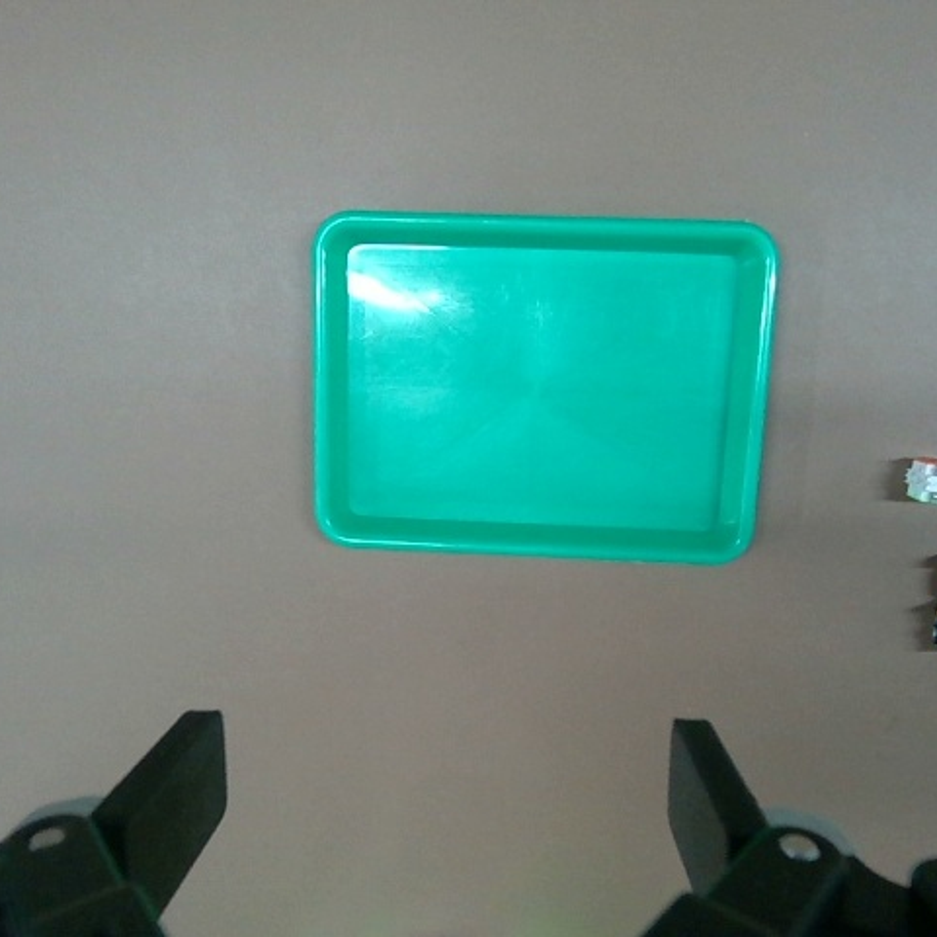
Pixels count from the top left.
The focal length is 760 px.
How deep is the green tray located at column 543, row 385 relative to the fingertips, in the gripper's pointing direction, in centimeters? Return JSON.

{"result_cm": 42.9}

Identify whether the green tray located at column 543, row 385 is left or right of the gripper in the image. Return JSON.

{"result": "right"}

